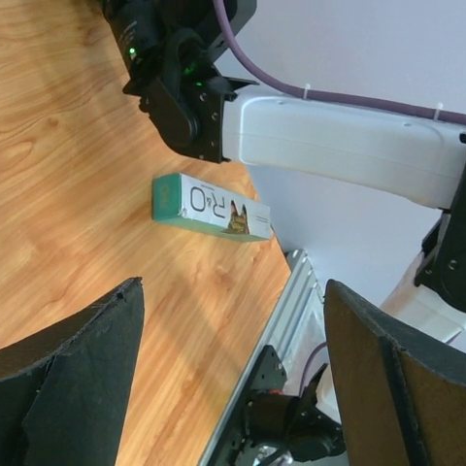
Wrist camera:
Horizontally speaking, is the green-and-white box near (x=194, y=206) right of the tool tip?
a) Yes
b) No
b) No
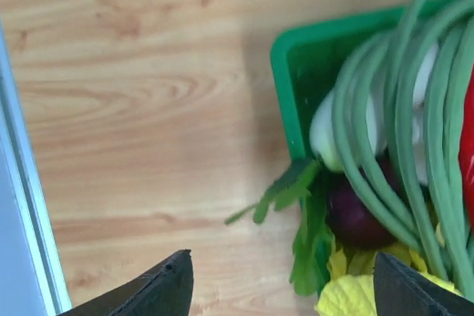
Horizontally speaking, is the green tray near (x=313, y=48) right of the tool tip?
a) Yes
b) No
a) Yes
